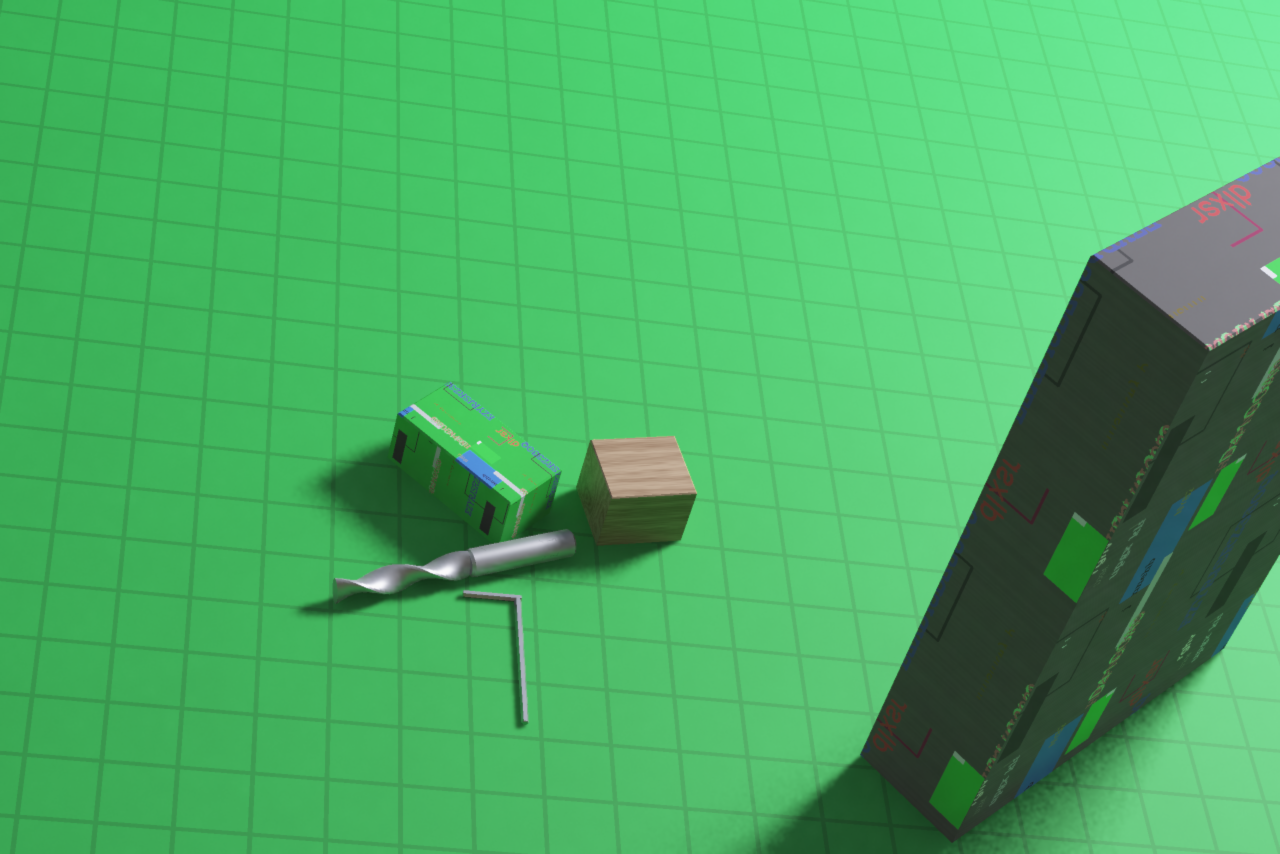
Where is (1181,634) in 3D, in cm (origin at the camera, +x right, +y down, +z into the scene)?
(23.0, 8.8, 109.0)

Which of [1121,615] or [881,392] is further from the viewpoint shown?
[881,392]

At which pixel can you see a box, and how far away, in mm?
(474, 463), 1099 mm

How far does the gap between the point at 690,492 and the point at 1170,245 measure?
0.289 m

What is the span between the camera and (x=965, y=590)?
3.237 ft

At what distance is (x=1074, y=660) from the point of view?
3.265ft

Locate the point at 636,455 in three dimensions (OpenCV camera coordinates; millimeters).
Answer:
(-2, 12, 1122)

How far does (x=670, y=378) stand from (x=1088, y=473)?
1.079 ft

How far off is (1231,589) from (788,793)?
8.47 inches

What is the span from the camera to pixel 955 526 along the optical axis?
1182 mm

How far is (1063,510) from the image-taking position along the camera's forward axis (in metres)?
0.933

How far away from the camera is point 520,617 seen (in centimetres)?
107.9

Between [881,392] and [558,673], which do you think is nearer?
[558,673]

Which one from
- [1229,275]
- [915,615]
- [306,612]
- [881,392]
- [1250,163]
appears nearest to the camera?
[1229,275]

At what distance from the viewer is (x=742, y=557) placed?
44.77 inches

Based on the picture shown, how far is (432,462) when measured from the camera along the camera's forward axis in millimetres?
1110

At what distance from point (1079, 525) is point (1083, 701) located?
142mm

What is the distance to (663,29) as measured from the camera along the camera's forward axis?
1.408 meters
